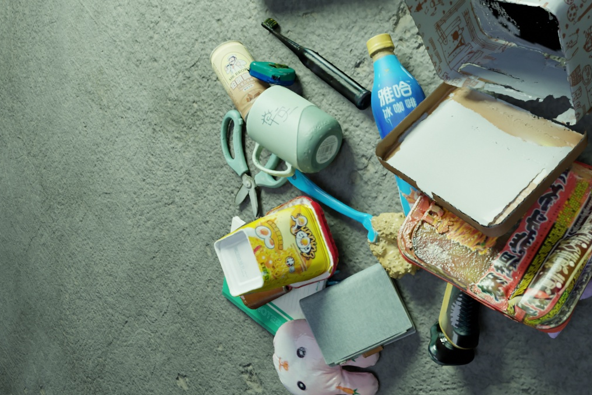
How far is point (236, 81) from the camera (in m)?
0.742
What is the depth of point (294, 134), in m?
0.667
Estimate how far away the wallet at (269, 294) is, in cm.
81.1
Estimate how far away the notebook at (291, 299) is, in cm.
83.3
